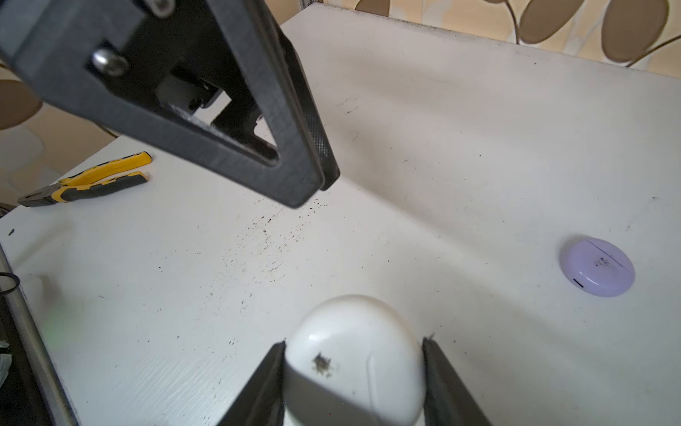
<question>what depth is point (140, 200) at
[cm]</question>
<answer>It's about 36.3 cm away.</answer>
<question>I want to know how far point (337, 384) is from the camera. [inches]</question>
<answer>That's 3.2 in.</answer>
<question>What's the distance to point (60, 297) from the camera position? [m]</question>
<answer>That's 0.304 m.</answer>
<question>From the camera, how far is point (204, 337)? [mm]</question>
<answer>254 mm, roughly.</answer>
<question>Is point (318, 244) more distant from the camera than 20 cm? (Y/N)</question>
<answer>Y</answer>
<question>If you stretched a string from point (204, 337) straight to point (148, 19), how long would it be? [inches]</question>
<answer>I get 10.1 in.</answer>
